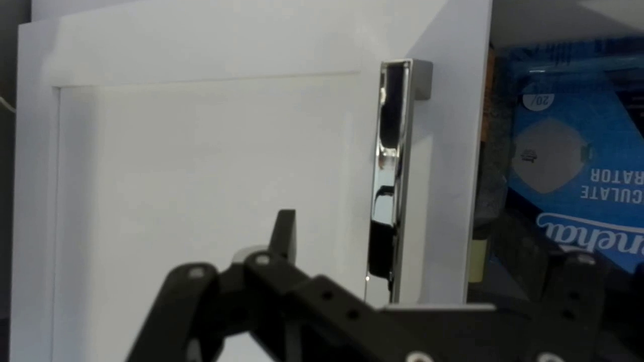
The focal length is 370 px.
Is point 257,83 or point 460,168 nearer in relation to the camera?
point 460,168

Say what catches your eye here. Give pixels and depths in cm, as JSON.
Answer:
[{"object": "metal handle", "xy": [387, 175], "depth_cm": 14.9}, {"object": "end post", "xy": [423, 81], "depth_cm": 16.3}]

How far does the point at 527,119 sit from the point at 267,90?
213 mm

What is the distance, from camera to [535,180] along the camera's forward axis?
0.293 m

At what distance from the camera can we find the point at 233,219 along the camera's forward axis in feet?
0.756

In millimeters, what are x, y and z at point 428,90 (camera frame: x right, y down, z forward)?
(47, -42, 169)

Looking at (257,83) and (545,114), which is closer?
(257,83)

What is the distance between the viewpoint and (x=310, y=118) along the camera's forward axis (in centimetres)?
20.4

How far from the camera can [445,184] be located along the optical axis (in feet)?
0.553

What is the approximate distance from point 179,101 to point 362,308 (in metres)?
0.211

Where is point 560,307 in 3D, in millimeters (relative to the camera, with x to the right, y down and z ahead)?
(55, 29, 86)

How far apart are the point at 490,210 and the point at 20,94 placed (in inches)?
16.20

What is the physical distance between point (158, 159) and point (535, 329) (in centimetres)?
24.7

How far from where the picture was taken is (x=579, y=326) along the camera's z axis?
79 mm

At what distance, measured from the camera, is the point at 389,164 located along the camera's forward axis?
149mm

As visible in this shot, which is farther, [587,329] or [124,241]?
[124,241]

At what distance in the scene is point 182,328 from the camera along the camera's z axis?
0.086 metres

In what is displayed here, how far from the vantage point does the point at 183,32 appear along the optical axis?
0.242 metres
